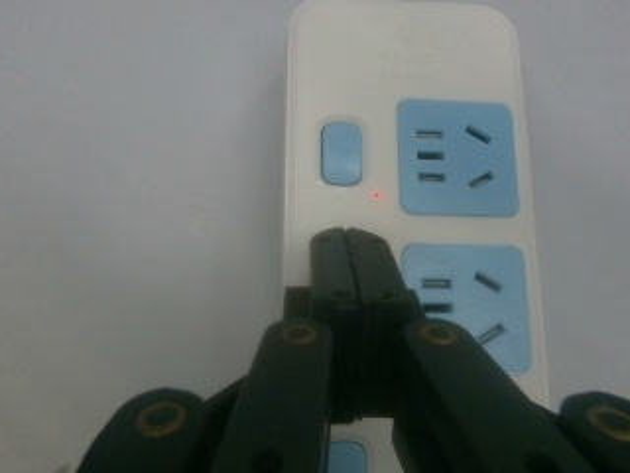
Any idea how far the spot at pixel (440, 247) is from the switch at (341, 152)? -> It comes to 3.8 cm.
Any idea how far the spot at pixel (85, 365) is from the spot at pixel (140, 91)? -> It comes to 9.3 cm.
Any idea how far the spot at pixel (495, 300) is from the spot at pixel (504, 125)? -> It comes to 5.1 cm.
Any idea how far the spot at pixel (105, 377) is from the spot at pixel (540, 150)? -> It comes to 16.8 cm.
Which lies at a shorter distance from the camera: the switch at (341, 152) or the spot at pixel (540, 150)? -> That would be the switch at (341, 152).
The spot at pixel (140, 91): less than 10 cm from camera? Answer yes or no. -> No
